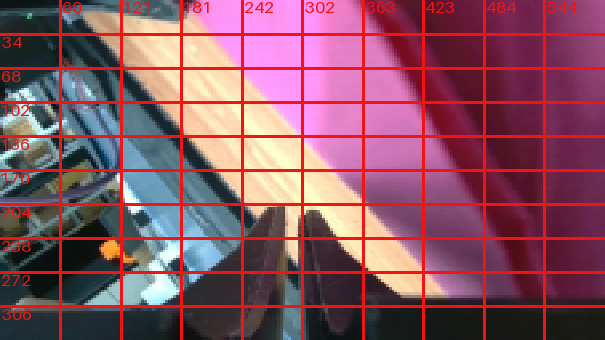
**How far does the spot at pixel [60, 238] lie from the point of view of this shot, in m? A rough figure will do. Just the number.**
4.6

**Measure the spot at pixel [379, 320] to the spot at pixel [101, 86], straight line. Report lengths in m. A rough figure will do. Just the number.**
0.4

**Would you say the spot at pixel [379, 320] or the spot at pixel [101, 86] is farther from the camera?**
spot at pixel [101, 86]

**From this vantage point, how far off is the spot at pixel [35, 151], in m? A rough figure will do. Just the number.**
4.2

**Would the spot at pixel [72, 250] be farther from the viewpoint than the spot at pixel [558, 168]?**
yes

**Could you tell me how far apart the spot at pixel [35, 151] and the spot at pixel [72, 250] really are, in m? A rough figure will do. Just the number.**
0.9

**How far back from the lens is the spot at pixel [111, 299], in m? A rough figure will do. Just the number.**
4.1

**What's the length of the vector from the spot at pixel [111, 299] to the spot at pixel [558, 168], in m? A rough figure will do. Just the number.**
4.5

